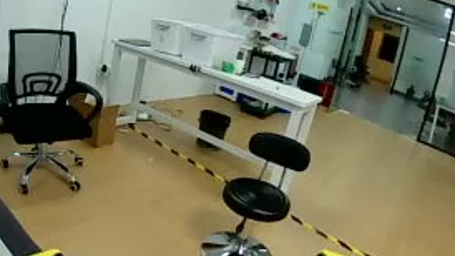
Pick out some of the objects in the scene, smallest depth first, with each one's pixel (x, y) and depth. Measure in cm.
1. white workbench: [301, 105], 184.3 cm
2. black office chair: [39, 87], 195.6 cm
3. white storage bin: [166, 35], 239.8 cm
4. black trash can: [211, 122], 284.8 cm

